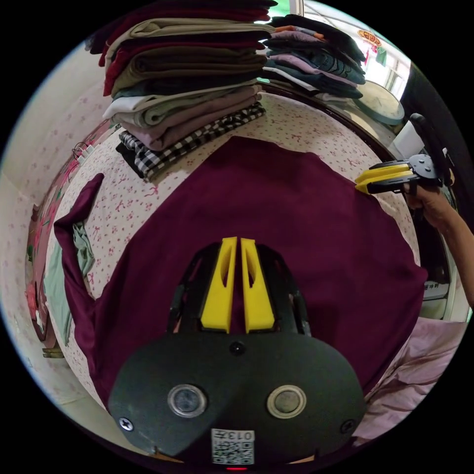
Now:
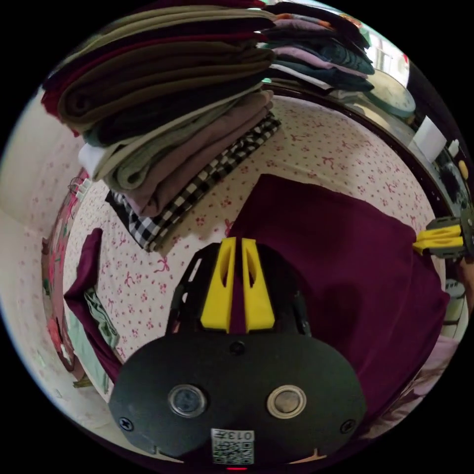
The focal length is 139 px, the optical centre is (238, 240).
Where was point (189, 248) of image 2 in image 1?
[178, 179]
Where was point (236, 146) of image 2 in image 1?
[226, 119]
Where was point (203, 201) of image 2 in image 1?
[195, 151]
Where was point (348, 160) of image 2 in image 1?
[314, 139]
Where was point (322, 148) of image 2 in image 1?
[294, 130]
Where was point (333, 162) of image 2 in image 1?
[300, 138]
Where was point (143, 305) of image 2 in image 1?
[127, 223]
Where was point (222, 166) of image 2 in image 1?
[213, 130]
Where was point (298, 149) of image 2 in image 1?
[274, 128]
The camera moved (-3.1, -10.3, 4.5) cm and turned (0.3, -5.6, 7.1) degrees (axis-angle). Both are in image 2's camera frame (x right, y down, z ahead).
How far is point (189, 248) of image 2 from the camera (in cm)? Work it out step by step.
Match in image 1: (178, 179)
Lens distortion: too large to triangulate
Depth ≈ 17.9 cm
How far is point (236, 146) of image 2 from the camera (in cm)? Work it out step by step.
Match in image 1: (226, 119)
Lens distortion: too large to triangulate
Depth ≈ 18.3 cm
